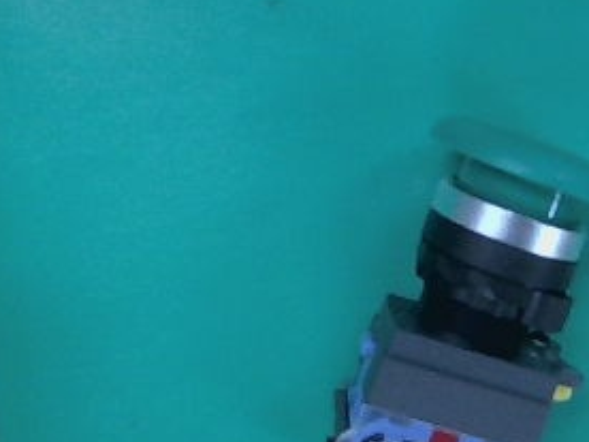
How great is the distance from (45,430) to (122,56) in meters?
0.076

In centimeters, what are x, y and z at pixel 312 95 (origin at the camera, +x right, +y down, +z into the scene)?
(0.4, -2.5, 19.8)

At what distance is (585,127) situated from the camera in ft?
0.646

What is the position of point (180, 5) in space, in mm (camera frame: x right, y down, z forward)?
(-22, -42, 197)

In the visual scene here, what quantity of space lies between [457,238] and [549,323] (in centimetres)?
2.3

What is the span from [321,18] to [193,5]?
0.98 inches

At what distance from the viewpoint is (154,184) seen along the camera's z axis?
0.661ft

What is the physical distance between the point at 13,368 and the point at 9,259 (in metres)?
0.022

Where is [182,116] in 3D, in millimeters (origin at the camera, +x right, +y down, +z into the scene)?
(-22, -21, 200)

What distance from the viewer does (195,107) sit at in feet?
0.654

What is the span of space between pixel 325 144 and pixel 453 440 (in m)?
0.063

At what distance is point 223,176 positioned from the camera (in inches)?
7.91

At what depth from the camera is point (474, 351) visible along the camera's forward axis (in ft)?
0.584

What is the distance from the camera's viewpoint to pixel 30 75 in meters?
0.200

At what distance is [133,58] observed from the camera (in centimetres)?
19.9

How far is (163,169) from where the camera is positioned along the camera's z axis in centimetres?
20.1

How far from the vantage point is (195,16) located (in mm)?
197

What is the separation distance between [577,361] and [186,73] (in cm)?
9.9
